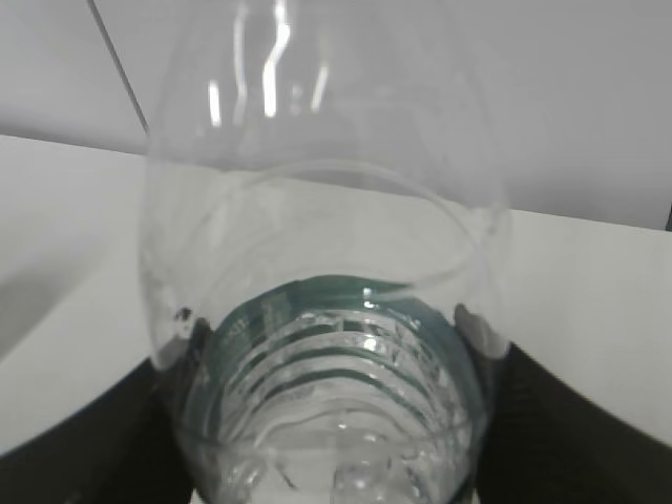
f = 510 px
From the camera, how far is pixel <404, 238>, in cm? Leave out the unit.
33.9

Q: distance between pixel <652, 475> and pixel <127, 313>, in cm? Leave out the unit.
30.8

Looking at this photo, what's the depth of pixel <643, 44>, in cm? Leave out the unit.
25.1

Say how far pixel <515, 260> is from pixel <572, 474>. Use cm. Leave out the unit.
23.9

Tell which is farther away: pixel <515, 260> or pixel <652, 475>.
pixel <515, 260>

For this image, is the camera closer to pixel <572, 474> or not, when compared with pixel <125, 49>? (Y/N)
Y.

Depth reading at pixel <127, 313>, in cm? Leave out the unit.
31.9

